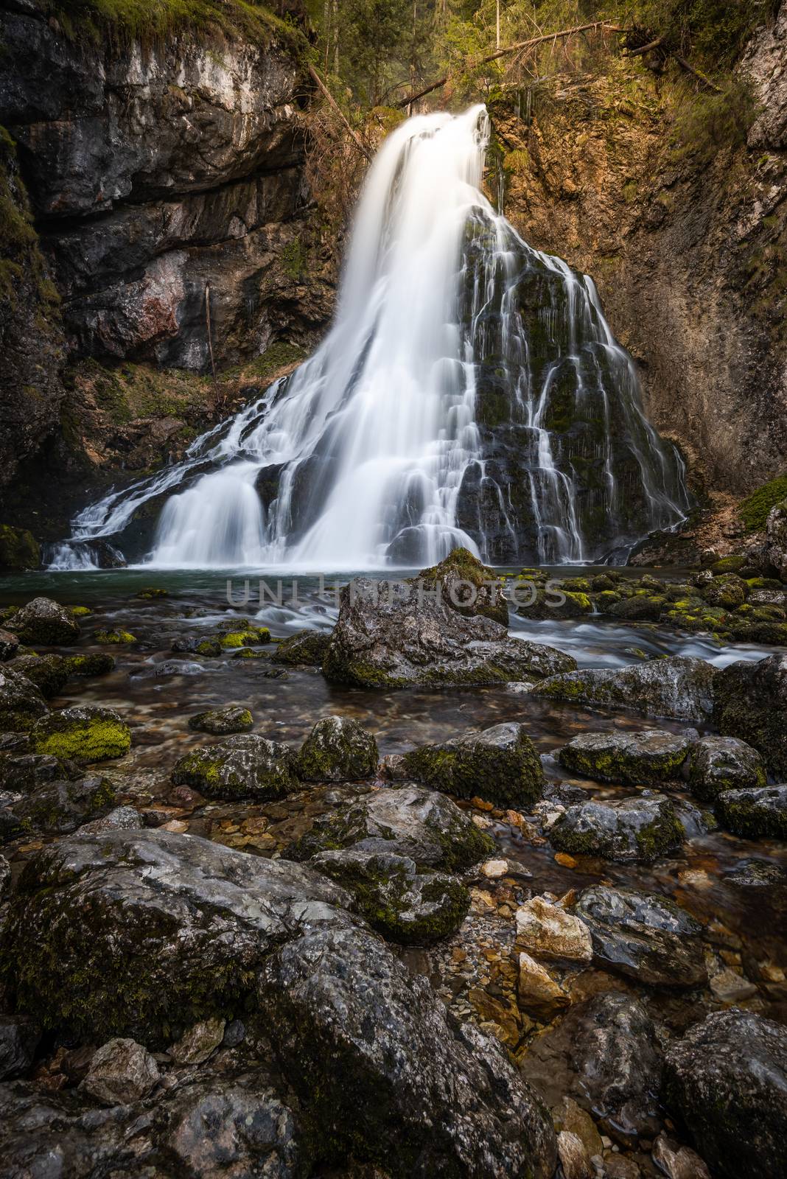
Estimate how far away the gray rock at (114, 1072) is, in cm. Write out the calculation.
Opposite edges: (136, 1042), (100, 1103)
True span ~ 17.9 cm
Apparent span = sqrt((136 - 100)**2 + (1103 - 1042)**2) = 71 px
Focal length ~ 560 px
Distance from the camera = focal length * true span / apparent span = 560 * 17.9 / 71 = 141.2 cm
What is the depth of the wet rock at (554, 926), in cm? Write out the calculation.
Opposite edges: (516, 915), (592, 955)
True span ~ 34.3 cm
Apparent span = sqrt((592 - 516)**2 + (955 - 915)**2) = 86 px
Distance from the camera = focal length * true span / apparent span = 560 * 34.3 / 86 = 223.3 cm
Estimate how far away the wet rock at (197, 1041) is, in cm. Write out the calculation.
Opposite edges: (176, 1065), (223, 1018)
True span ~ 18.0 cm
Apparent span = sqrt((223 - 176)**2 + (1065 - 1018)**2) = 66 px
Distance from the camera = focal length * true span / apparent span = 560 * 18.0 / 66 = 152.7 cm
